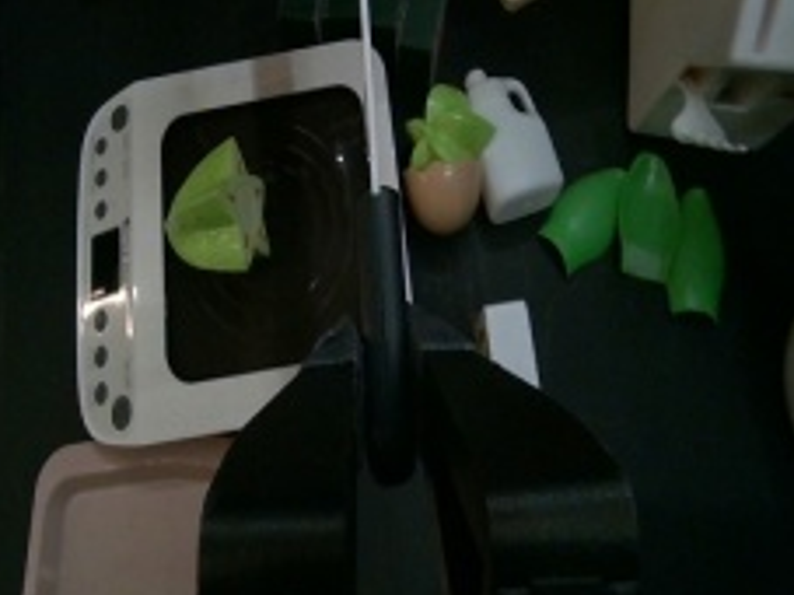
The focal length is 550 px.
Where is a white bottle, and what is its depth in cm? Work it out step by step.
Location: (522, 173)
Edges: (486, 147), (548, 137)
Apparent span = sqrt((548 - 486)^2 + (147 - 137)^2) = 63 px
True span ≈ 3.4 cm
Distance = focal length * true span / apparent span = 550 * 3.4 / 63 = 29.7 cm
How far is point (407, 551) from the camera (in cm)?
27.8
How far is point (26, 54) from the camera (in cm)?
34.9
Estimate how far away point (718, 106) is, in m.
0.269
